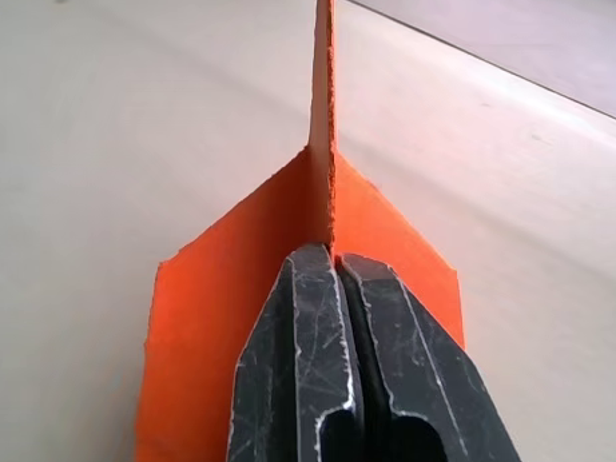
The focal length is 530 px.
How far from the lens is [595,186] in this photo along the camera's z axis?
177mm

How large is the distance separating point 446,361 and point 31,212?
0.159 meters

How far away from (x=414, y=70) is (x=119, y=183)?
0.116 meters

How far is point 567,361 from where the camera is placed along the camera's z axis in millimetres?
157

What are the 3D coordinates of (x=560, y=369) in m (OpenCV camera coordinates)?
(0.074, 0.040, 0.156)

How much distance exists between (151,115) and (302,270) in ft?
0.439

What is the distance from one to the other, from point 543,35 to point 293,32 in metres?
0.097

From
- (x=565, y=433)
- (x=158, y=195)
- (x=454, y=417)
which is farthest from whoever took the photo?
(x=158, y=195)

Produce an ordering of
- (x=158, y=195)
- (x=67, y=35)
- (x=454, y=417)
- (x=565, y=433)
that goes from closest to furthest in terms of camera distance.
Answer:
(x=454, y=417) → (x=565, y=433) → (x=158, y=195) → (x=67, y=35)

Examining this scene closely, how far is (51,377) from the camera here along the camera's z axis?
0.157 meters

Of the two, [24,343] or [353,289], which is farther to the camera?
[24,343]

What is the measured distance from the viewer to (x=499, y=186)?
17.8 cm

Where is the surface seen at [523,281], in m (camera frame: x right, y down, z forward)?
(0.067, 0.016, 0.166)

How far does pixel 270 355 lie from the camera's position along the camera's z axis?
0.217ft

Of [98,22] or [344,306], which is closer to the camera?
[344,306]

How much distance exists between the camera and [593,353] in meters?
0.158

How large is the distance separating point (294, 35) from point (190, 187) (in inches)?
2.93

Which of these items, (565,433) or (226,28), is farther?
(226,28)

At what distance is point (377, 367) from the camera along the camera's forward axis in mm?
64

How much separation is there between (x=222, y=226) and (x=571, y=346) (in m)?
0.110

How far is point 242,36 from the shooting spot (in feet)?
0.661

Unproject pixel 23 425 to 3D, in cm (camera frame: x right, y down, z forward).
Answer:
(-8.2, 5.6, 15.2)

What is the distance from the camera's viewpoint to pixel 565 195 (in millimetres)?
176
